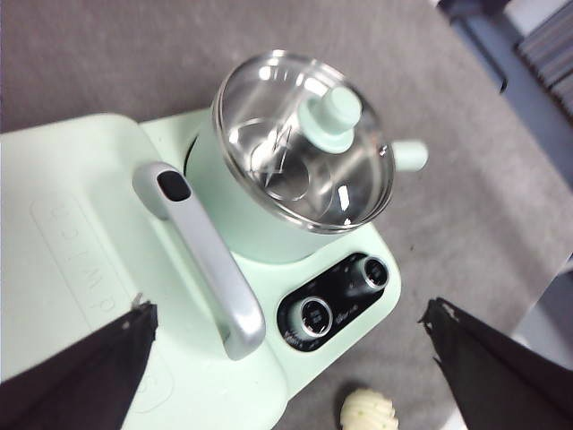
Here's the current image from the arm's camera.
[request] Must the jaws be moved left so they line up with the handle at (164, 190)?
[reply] yes
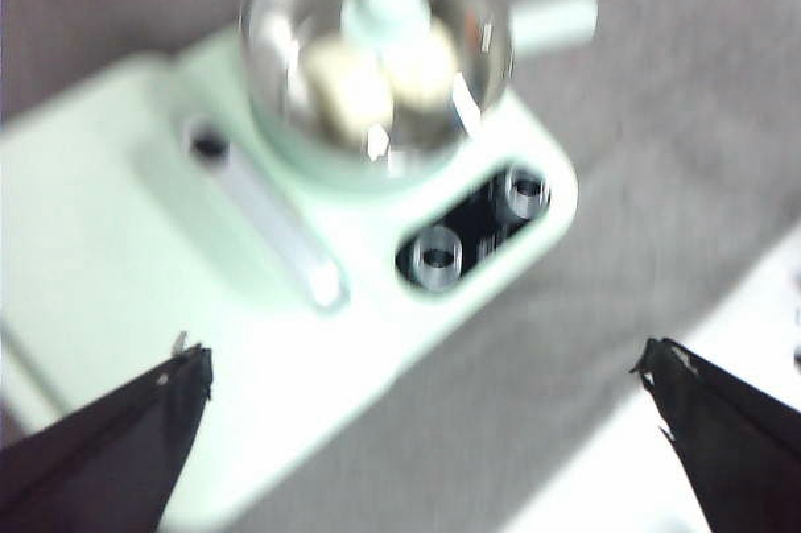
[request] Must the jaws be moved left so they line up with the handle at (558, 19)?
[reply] no
